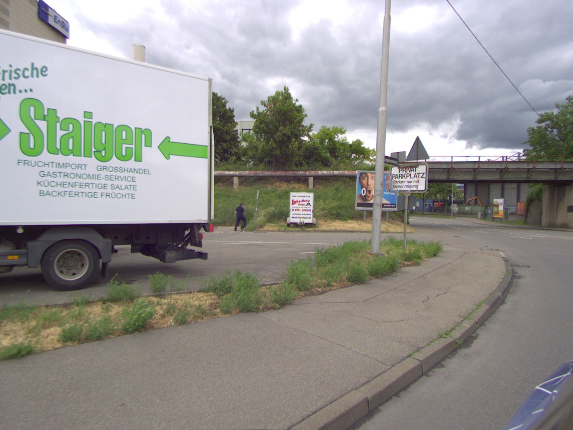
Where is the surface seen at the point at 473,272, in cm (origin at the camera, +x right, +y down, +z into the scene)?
(431, 127, 855)

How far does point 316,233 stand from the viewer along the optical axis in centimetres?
1927

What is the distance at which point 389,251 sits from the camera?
10134mm

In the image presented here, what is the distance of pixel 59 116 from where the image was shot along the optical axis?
499cm

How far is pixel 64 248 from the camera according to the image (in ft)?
16.9

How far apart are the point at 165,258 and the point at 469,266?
758 cm

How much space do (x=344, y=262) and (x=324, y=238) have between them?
8.93 metres

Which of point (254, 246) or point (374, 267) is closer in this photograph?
point (374, 267)

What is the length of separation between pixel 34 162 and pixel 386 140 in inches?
306

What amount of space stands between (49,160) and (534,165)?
40.0 metres

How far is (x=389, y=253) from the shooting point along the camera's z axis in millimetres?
9562

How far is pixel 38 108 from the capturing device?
15.9 feet

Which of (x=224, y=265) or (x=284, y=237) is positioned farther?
(x=284, y=237)

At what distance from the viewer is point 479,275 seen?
26.9 feet

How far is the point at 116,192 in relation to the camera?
5541mm

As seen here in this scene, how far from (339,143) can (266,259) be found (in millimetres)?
37533

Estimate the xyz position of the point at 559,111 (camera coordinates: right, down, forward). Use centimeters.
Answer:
(2952, -1077, 4055)

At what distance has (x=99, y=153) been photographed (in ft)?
17.6

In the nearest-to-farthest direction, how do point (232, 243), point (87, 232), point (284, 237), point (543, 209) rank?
1. point (87, 232)
2. point (232, 243)
3. point (284, 237)
4. point (543, 209)

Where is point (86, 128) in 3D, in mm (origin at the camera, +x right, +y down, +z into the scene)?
(-3062, -1282, 5240)

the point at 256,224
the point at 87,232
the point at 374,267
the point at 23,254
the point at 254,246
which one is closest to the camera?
the point at 23,254

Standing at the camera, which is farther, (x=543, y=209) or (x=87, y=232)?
(x=543, y=209)

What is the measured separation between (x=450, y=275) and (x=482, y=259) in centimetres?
359
